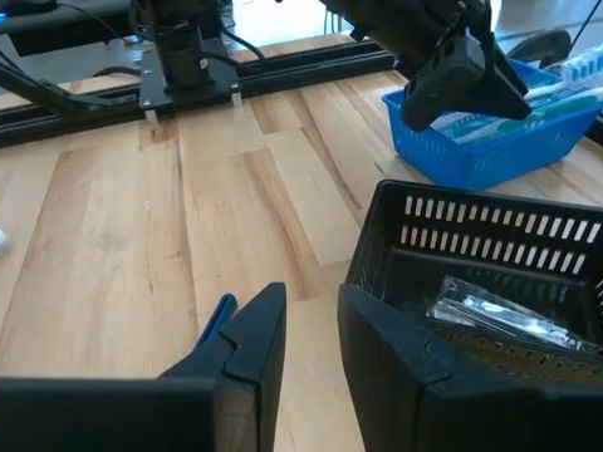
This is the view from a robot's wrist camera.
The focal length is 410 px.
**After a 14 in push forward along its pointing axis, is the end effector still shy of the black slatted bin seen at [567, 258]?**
no

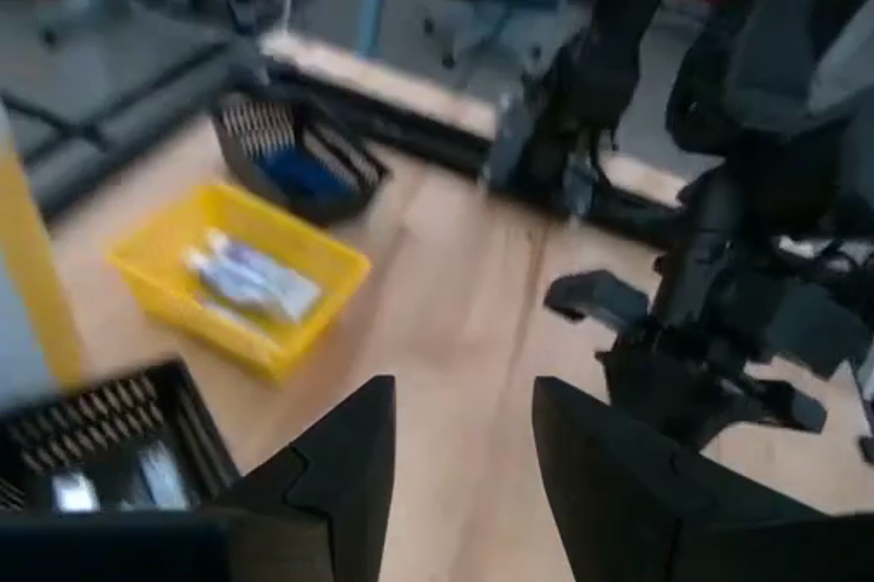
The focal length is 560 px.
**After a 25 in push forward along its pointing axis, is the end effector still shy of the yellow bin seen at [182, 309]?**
no

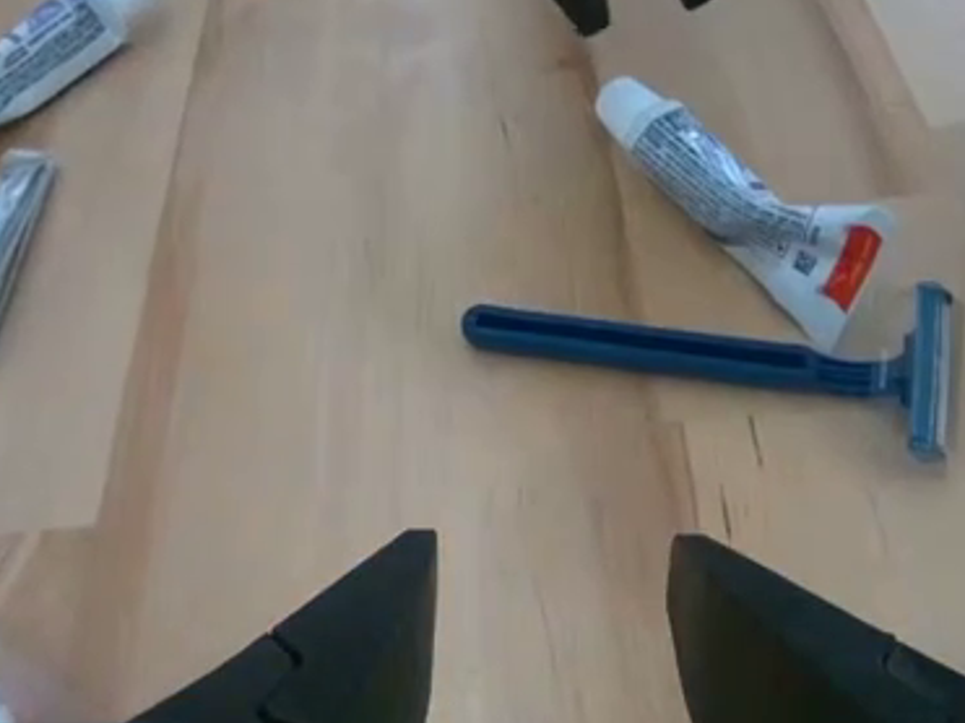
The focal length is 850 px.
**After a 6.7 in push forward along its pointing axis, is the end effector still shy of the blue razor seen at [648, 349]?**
no

